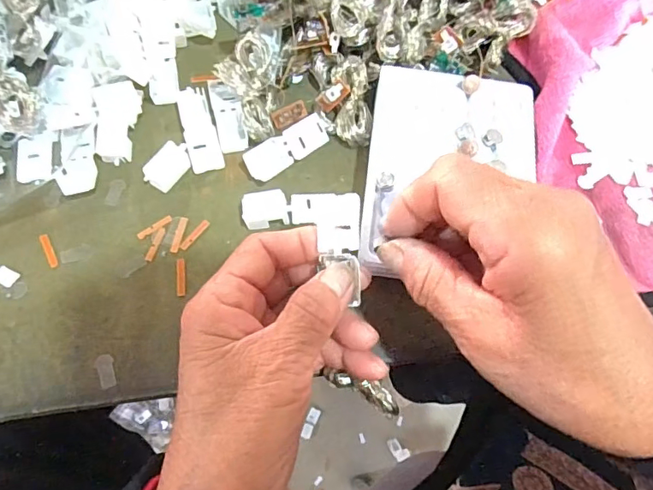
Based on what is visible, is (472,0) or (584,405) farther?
(472,0)

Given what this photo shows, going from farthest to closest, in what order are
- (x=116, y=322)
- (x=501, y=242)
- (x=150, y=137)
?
(x=150, y=137) > (x=116, y=322) > (x=501, y=242)

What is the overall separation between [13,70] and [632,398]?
0.37 meters

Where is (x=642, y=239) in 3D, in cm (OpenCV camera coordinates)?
(18.5, -0.3, 30.0)

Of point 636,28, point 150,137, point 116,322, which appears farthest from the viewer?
point 636,28

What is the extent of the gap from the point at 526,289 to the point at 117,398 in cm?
20.3

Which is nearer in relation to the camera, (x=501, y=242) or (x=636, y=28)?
(x=501, y=242)

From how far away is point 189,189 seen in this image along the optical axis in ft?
0.98

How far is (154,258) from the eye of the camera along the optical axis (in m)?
0.28

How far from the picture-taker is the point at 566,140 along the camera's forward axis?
320mm

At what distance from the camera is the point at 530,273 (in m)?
0.17

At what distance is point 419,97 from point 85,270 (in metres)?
0.22

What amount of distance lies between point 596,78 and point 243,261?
26.7 cm

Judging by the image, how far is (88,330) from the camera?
0.857ft

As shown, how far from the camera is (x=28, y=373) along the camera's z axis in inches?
9.87

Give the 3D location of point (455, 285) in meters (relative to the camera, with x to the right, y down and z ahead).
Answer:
(0.051, 0.016, 0.200)

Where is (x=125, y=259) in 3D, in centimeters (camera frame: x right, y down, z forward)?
(-11.5, 0.9, 27.8)

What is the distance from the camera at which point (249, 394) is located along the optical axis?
190 millimetres

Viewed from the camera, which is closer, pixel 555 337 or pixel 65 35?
pixel 555 337

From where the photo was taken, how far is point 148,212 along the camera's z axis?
11.45 inches

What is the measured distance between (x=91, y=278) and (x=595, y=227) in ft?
0.81

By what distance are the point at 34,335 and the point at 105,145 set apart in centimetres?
11.9

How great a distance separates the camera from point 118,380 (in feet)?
0.83
